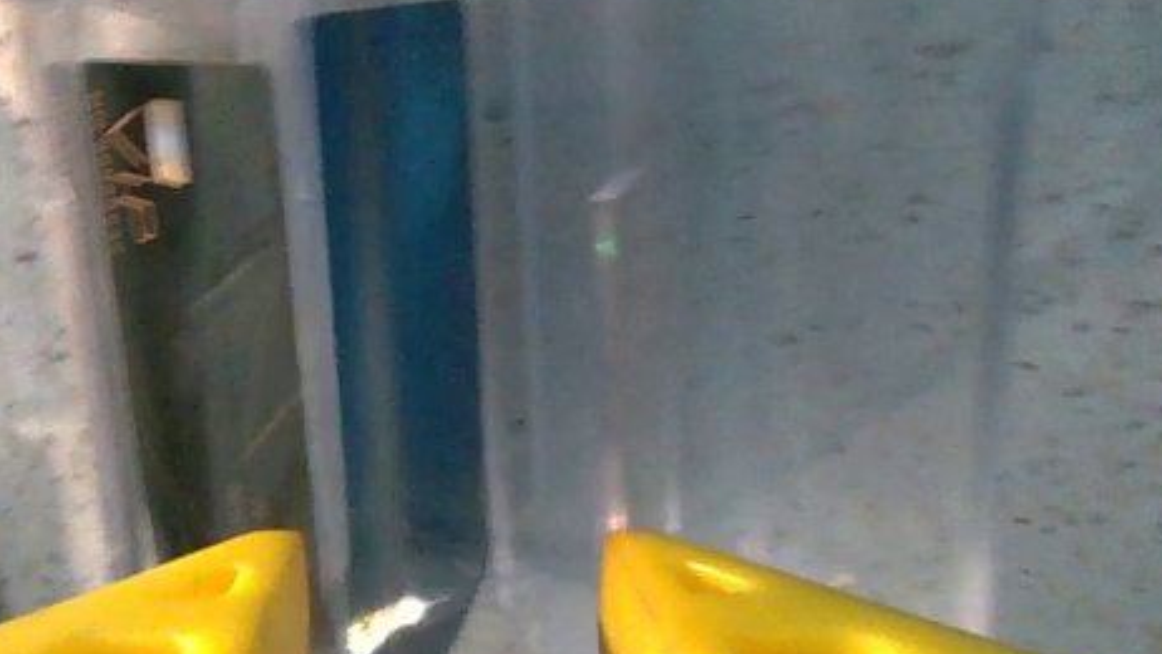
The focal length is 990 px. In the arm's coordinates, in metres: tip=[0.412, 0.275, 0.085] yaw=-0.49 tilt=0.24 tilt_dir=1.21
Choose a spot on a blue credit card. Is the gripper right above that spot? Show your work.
Blue credit card: pixel (398, 282)
Spot straight below the gripper: (462, 359)
Error right in the picture: about -0.008 m
Error up in the picture: about 0.015 m
Picture right, in the arm's axes = (cos(yaw), sin(yaw)) = (cos(-0.49), sin(-0.49)) = (0.882, -0.471)
Picture up, in the arm's axes = (-sin(yaw), cos(yaw)) = (0.471, 0.882)
Move = error right * picture right + error up * picture up = -0.008 * (0.882, -0.471) + 0.015 * (0.471, 0.882) = (0.000, 0.017) m
New position = tip + move = (0.412, 0.275) + (0.000, 0.017) = (0.412, 0.292) m
Distance to move = sqrt(0.000^2 + 0.017^2) = 0.017 m
Lined up (within 0.02 m)? 0.017 < 0.02, so yes
